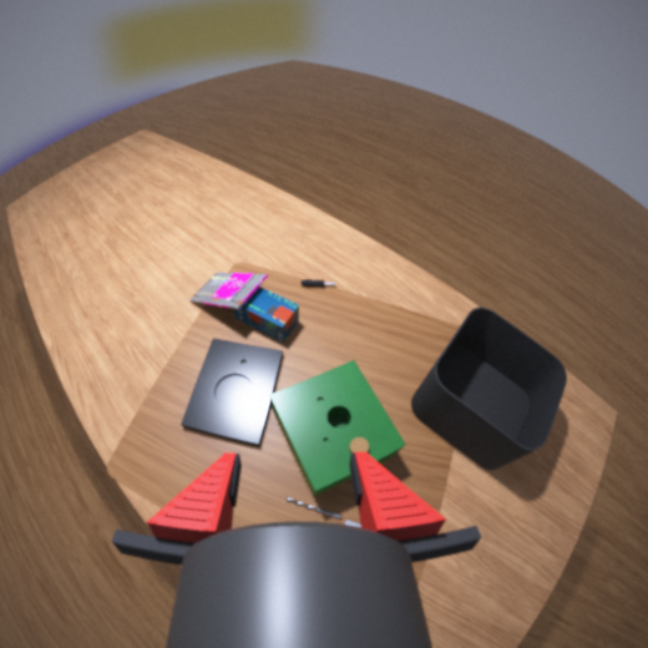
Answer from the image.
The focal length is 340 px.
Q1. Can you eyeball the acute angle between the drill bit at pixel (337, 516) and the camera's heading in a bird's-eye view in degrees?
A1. 76°

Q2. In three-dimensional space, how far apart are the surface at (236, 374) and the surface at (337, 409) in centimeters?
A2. 13.8 centimeters

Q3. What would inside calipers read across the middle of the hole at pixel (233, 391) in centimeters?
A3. 4.9 centimeters

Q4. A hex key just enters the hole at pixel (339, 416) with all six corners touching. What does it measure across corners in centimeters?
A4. 2.6 centimeters

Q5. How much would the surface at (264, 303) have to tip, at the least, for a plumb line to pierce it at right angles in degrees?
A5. 0°

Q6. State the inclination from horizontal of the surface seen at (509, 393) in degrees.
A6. 0°

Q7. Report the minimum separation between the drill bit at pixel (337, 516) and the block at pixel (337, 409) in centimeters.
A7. 1.0 centimeters

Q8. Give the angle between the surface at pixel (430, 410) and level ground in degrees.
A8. 90°

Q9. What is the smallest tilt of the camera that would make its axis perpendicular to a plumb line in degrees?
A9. 54°

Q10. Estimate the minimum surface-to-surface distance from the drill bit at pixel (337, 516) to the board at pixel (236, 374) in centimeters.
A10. 6.8 centimeters

